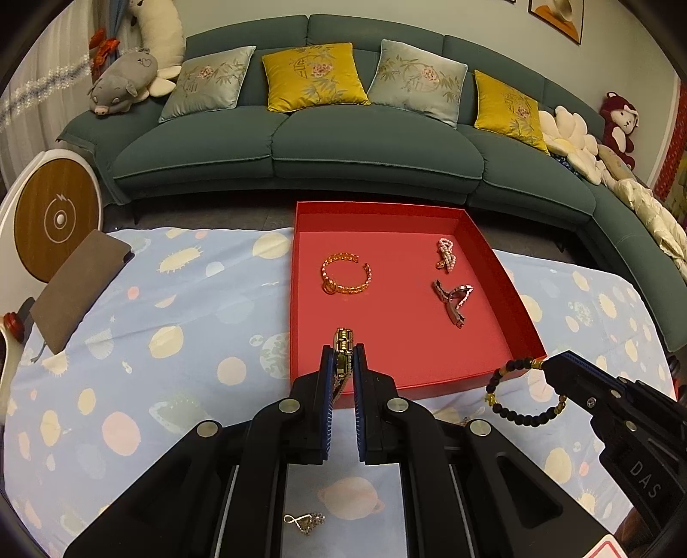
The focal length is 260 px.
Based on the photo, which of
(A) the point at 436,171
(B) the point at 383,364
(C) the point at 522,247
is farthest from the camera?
(C) the point at 522,247

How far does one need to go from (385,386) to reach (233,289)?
242mm

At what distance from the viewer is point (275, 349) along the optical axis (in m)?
0.245

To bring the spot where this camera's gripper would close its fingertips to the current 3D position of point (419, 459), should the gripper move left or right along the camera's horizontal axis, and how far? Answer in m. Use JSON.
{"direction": "right", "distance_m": 0.019}

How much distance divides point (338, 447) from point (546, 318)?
317 mm

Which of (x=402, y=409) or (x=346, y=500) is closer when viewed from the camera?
(x=402, y=409)

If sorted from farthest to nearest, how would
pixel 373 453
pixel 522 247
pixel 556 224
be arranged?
1. pixel 522 247
2. pixel 556 224
3. pixel 373 453

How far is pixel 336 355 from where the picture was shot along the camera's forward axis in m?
0.114

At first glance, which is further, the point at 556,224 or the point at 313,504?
the point at 556,224

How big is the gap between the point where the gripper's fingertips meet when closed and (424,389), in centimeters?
9.5

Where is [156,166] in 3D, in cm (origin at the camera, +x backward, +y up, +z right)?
(-69.2, 43.1, -66.5)

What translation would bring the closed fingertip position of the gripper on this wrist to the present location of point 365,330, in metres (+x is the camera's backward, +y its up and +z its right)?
(-0.136, -0.008, 0.021)

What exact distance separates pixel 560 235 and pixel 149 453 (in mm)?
1736

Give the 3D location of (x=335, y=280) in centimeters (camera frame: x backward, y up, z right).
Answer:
(-30.3, 0.9, -1.1)

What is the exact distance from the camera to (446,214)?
1.156 feet

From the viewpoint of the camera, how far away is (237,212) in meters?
1.029

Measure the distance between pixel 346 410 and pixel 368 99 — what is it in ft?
3.896

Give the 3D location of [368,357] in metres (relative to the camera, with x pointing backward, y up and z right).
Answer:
(-0.248, -0.066, 0.023)

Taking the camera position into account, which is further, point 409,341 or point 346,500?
point 409,341

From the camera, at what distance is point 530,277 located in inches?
13.38

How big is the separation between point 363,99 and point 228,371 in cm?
112.6

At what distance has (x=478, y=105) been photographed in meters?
0.925

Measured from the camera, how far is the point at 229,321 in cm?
25.9

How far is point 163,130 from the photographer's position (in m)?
0.734

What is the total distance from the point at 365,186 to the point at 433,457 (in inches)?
33.98

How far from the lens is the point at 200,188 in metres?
0.810

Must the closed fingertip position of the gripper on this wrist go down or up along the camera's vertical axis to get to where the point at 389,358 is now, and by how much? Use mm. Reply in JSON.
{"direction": "down", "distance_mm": 33}
